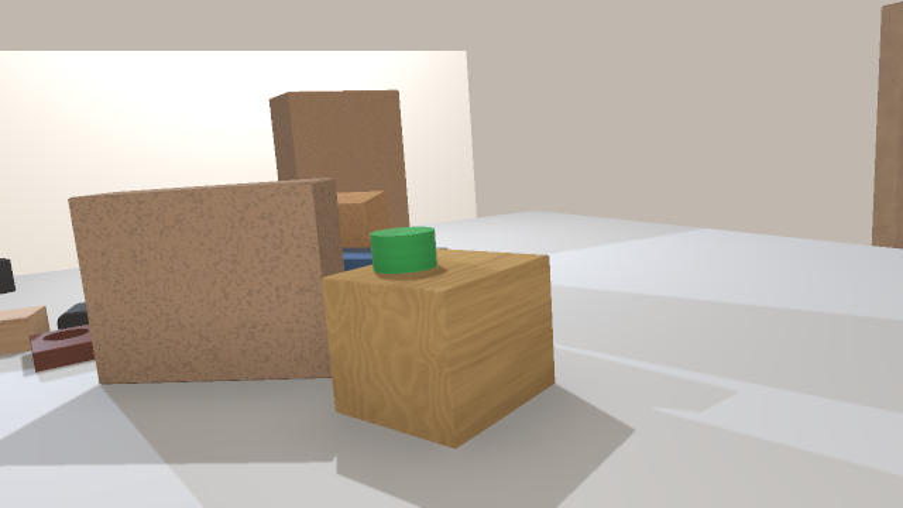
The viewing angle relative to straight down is 80°.
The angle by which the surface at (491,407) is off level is 90°.
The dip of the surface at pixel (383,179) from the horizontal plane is 90°.
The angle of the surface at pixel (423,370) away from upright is 0°.
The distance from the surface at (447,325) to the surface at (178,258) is 6 inches.
